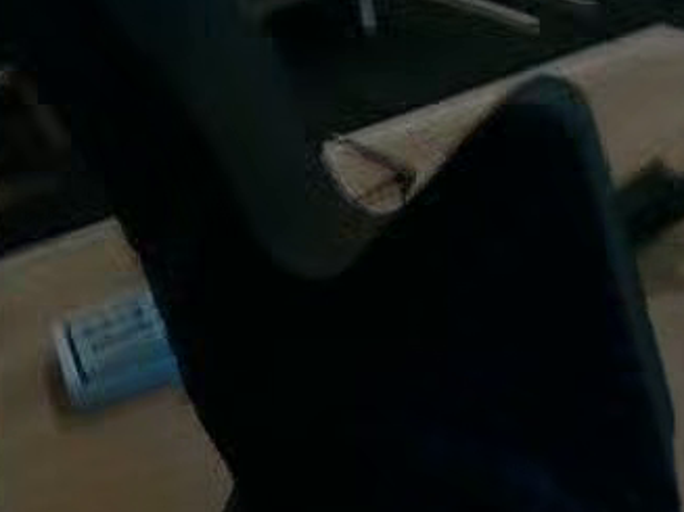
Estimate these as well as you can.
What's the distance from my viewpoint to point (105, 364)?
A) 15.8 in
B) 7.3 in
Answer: A
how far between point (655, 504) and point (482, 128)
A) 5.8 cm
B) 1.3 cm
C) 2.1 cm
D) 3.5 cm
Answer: D
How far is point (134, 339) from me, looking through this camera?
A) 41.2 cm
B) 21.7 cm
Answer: A
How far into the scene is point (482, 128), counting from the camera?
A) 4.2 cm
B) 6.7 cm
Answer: B
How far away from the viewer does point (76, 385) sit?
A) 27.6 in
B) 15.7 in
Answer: B
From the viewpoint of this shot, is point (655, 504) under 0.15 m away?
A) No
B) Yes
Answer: B
